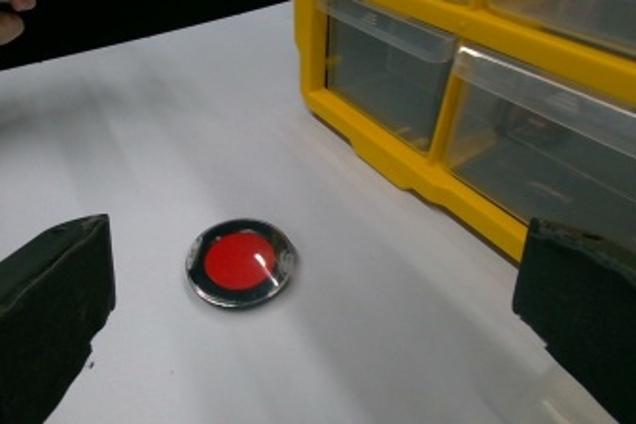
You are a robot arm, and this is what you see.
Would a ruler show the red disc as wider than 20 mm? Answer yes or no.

yes

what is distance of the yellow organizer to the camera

The yellow organizer sits about 211 mm away.

